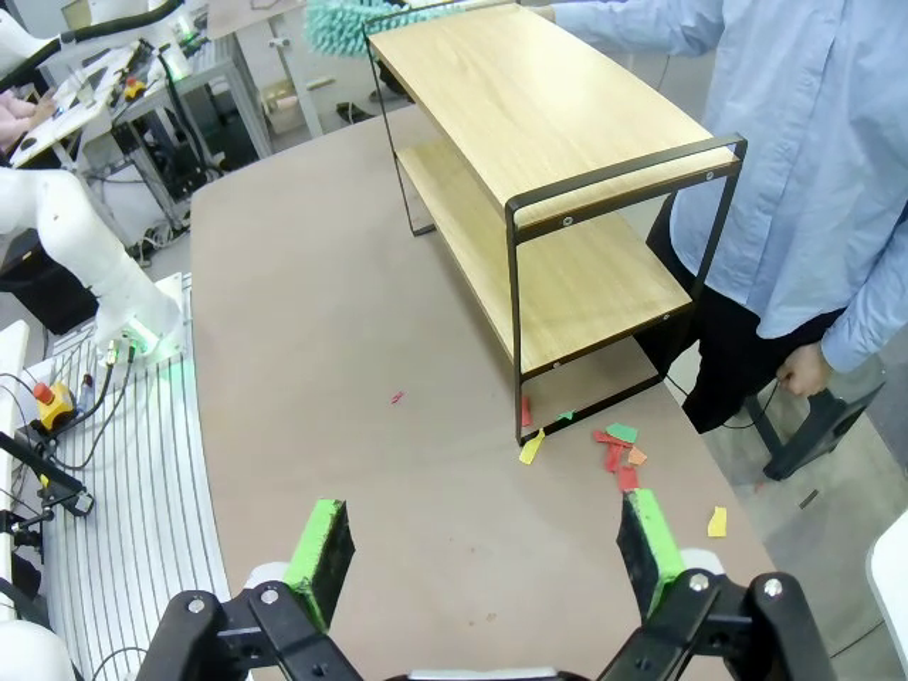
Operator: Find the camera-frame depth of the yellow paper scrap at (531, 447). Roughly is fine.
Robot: Roughly 59 cm.
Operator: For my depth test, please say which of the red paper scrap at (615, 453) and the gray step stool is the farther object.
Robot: The gray step stool.
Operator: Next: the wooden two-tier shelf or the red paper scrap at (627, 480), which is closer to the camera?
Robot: The wooden two-tier shelf.
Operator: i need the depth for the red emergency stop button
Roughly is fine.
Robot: Roughly 81 cm.
